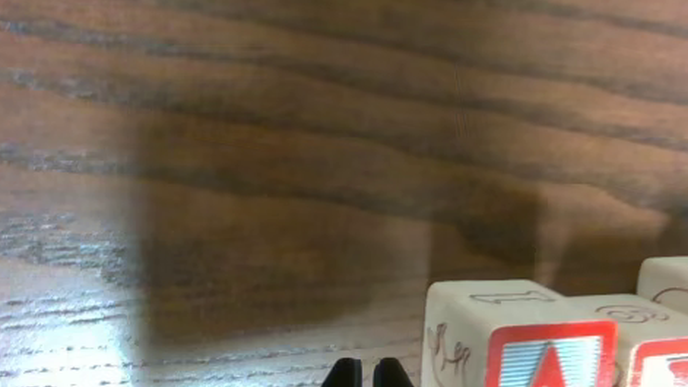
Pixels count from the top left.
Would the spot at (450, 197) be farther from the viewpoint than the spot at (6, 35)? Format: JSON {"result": true}
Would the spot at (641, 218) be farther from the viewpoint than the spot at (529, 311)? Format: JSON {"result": true}
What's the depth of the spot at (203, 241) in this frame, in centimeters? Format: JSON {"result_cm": 10.2}
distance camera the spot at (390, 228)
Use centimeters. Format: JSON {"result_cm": 11.1}
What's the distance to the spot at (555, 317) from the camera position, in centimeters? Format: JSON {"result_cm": 9.2}
